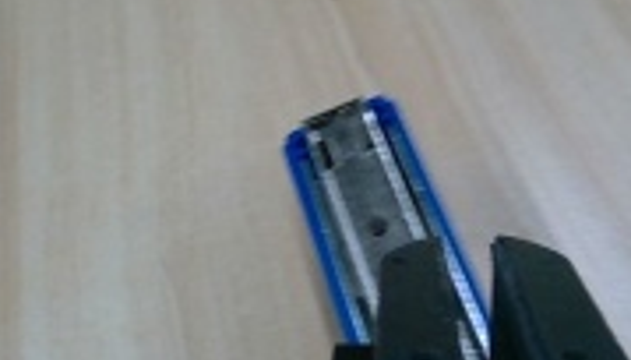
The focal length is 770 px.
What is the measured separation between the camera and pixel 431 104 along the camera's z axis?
202 millimetres

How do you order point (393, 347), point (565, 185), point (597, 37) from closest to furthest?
point (393, 347)
point (565, 185)
point (597, 37)

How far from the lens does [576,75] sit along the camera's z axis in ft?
0.630

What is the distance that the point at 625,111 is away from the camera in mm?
181

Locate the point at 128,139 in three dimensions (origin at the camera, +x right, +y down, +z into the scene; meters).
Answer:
(-0.053, -0.011, 0.232)

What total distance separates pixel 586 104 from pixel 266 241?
0.087 meters

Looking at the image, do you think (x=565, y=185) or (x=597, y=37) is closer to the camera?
(x=565, y=185)

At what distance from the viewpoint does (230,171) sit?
211mm

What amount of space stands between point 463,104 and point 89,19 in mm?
139

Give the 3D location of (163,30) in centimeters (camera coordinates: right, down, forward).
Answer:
(-4.7, -4.7, 25.7)

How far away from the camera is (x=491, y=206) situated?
0.583 feet

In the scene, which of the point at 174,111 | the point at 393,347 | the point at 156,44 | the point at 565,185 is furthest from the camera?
the point at 156,44

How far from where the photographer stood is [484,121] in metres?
0.193

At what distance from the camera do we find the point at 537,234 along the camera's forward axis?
169 mm

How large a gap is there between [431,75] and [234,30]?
70 mm

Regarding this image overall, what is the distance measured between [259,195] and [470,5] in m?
0.081

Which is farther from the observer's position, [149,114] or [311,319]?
[149,114]

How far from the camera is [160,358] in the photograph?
0.600 ft

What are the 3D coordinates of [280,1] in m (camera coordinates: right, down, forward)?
(-0.010, -0.055, 0.247)

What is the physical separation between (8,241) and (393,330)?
0.554 ft

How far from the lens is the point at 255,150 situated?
0.699 feet

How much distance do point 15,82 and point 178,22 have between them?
0.057 m

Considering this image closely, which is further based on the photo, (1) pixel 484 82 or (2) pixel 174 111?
(2) pixel 174 111
